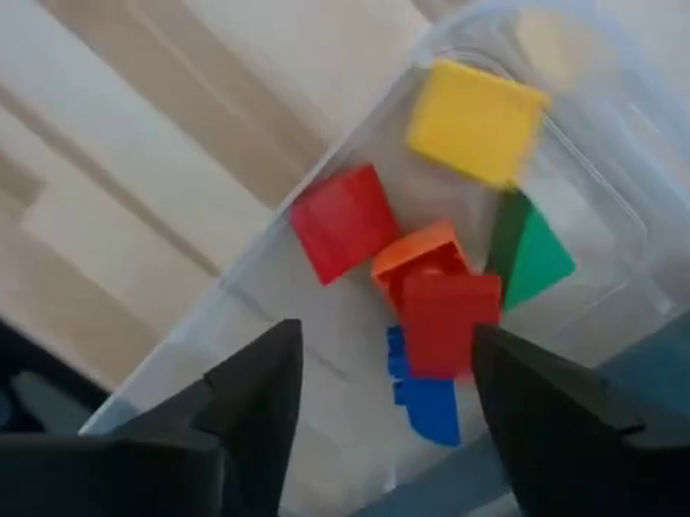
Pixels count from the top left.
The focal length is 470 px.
For the small red cube @ (447, 322) and the spot at pixel (381, 375), whose distance to the camera is larger?
spot at pixel (381, 375)
For the spot at pixel (176, 224) and the spot at pixel (488, 408), whose distance to the camera is larger?
spot at pixel (176, 224)
For the spot at pixel (513, 115) and the spot at pixel (381, 210), whose distance to the camera is larger?
spot at pixel (381, 210)
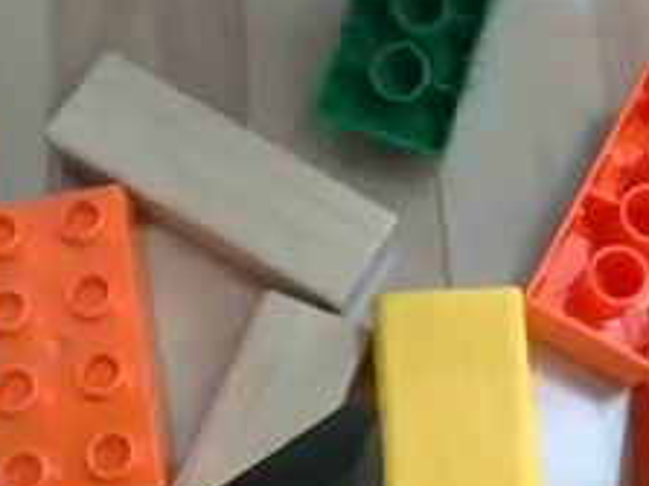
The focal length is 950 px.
For the spot at pixel (56, 62) and the yellow block @ (458, 443), whose distance to the camera is larger?
spot at pixel (56, 62)
